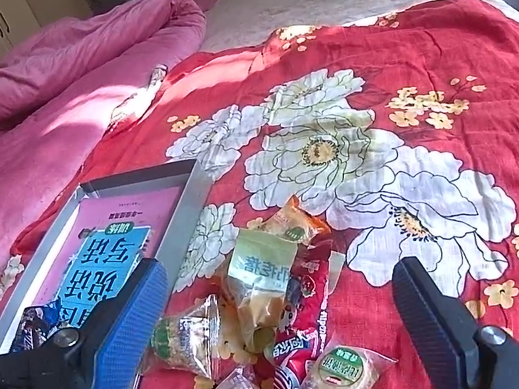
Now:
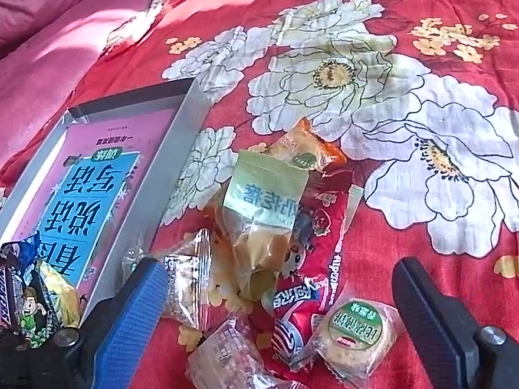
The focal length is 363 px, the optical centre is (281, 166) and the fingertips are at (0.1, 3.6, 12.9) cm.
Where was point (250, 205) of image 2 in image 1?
[250, 273]
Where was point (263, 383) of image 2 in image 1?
out of view
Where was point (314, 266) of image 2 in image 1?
[304, 321]
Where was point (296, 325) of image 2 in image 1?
[293, 369]
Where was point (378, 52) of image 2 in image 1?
[358, 128]
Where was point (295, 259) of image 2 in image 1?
[288, 317]
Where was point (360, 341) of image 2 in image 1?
[345, 379]
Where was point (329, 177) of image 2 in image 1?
[314, 248]
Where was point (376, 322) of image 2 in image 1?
[358, 363]
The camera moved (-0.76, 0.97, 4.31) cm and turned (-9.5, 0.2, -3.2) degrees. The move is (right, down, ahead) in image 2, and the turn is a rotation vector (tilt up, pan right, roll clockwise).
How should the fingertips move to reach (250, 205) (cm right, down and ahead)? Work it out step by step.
Same point in image 1: (250, 273)
Lens distortion: small
Without the rotation = (250, 273) rotated by (9.5, -0.2, 3.2) degrees = (246, 208)
Disparity in x = 246 - 250 = -4 px, too small to triangulate
Depth by eye ≈ 22.1 cm
Right of the camera = (x - centre x) * depth / focal length = (250 - 281) * 22.1 / 363 = -1.9 cm
Down from the camera = (y - centre y) * depth / focal length = (205 - 166) * 22.1 / 363 = 2.4 cm
Offset = (right, down, depth) - fingertips = (-1.9, 2.4, 22.1) - (0.1, 3.6, 12.9) = (-2.0, -1.2, 9.2) cm
Between the fingers? no
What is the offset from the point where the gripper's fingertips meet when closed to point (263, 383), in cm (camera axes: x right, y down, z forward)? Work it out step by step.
Same point in image 1: out of view, so can't triangulate
Depth by eye ≈ 15.0 cm
Right of the camera ≈ -0.9 cm
Down from the camera ≈ 10.4 cm
Offset = (right, down, depth) - fingertips = (-0.9, 10.4, 15.0) - (0.1, 3.6, 12.9) = (-1.0, 6.8, 2.1) cm
Between the fingers? no
